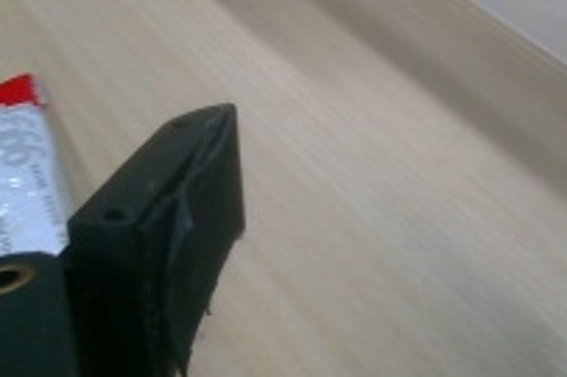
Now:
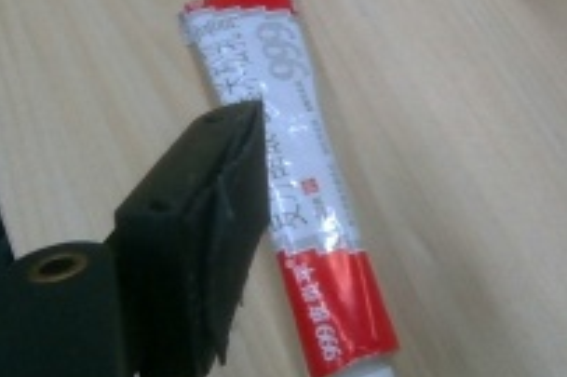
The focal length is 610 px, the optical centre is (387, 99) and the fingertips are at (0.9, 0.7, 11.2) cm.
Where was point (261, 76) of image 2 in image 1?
out of view
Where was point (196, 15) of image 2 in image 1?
out of view
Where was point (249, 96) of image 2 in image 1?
out of view
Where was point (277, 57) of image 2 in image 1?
[13, 146]
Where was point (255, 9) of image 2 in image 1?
out of view
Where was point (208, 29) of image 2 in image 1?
out of view
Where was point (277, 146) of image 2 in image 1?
[4, 228]
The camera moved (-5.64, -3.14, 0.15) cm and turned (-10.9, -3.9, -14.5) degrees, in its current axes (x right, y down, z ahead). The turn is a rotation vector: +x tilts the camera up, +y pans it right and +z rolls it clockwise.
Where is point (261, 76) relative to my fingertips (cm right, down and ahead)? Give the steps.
Same point in image 1: out of view, so can't triangulate
Depth by eye ≈ 15.9 cm
Right of the camera = (x - centre x) * depth / focal length = (261 - 387) * 15.9 / 610 = -3.3 cm
Down from the camera = (y - centre y) * depth / focal length = (76 - 99) * 15.9 / 610 = -0.6 cm
From the fingertips = (right, down, depth) - fingertips = (-3.3, -0.6, 15.9) - (0.9, 0.7, 11.2) = (-4.2, -1.3, 4.7) cm
Between the fingers? no
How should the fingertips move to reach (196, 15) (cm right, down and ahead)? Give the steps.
Same point in image 1: out of view, so can't triangulate
Depth by eye ≈ 17.0 cm
Right of the camera = (x - centre x) * depth / focal length = (196 - 387) * 17.0 / 610 = -5.3 cm
Down from the camera = (y - centre y) * depth / focal length = (15 - 99) * 17.0 / 610 = -2.3 cm
From the fingertips = (right, down, depth) - fingertips = (-5.3, -2.3, 17.0) - (0.9, 0.7, 11.2) = (-6.2, -3.0, 5.8) cm
Between the fingers? no
